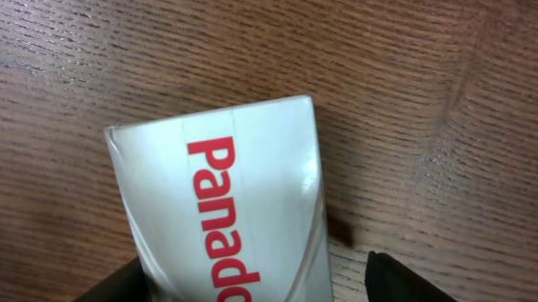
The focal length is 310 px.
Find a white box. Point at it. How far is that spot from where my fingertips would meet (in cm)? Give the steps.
Where the fingertips would meet: at (271, 265), depth ≈ 9.5 cm
White box: at (219, 169), depth ≈ 6.7 cm
Forward = object depth − fingertip depth = 6.7 − 9.5 = -2.8 cm
Right of the fingertips ≈ -1.1 cm
Down from the fingertips ≈ -3.1 cm
Straight-line distance = √(forward² + right² + down²) = √((-2.8)² + (-1.1)² + (-3.1)²) = 4.3 cm
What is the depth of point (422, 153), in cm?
10.1
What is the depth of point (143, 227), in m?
0.069
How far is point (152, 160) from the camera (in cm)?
6.7
